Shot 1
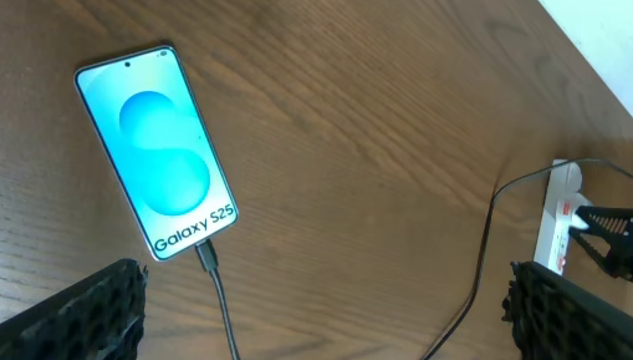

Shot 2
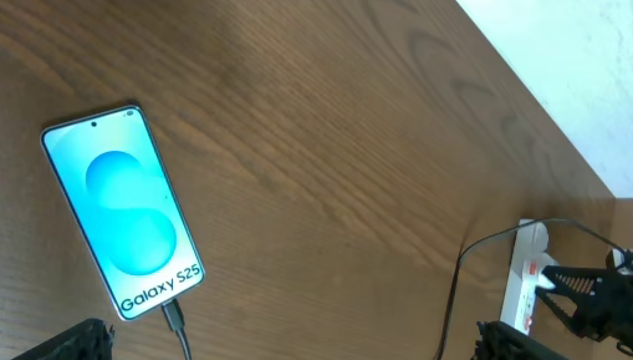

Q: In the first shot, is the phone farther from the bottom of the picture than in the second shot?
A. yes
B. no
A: A. yes
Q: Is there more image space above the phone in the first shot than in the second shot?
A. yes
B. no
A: B. no
